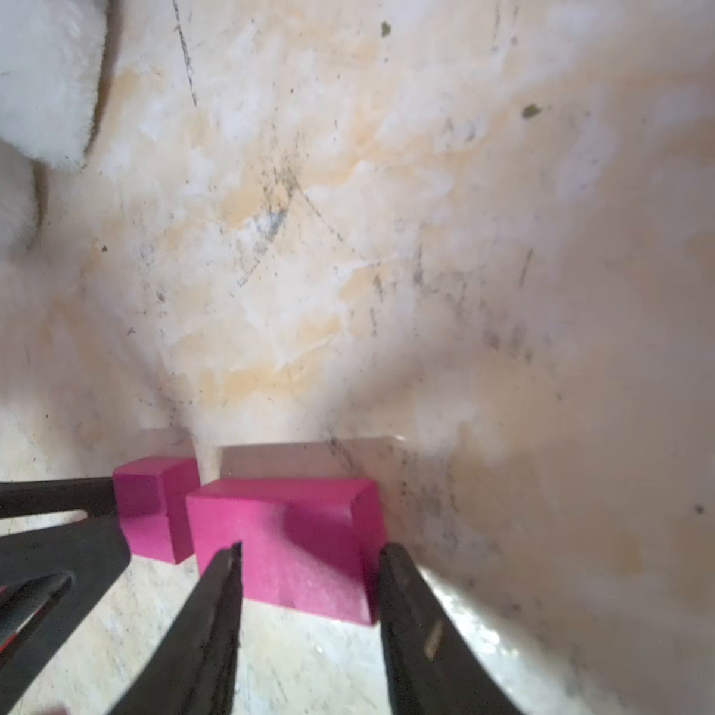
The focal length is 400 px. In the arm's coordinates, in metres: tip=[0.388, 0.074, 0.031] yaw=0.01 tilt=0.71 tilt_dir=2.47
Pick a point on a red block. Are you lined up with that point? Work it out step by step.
Red block: pixel (306, 527)
Spot straight below the gripper: (318, 568)
Error right in the picture ~ -0.004 m
Error up in the picture ~ 0.009 m
Picture right, in the arm's axes = (cos(yaw), sin(yaw)) = (cos(0.01), sin(0.01)) = (1.000, 0.010)
Picture up, in the arm's axes = (-sin(yaw), cos(yaw)) = (-0.010, 1.000)
Move = error right * picture right + error up * picture up = -0.004 * (1.000, 0.010) + 0.009 * (-0.010, 1.000) = (-0.004, 0.009) m
Goal = tip + move = (0.388, 0.074) + (-0.004, 0.009) = (0.384, 0.083) m
Distance to move = sqrt((-0.004)**2 + 0.009**2) = 0.010 m
Lined up (within 0.02 m)? 0.010 < 0.02, so yes
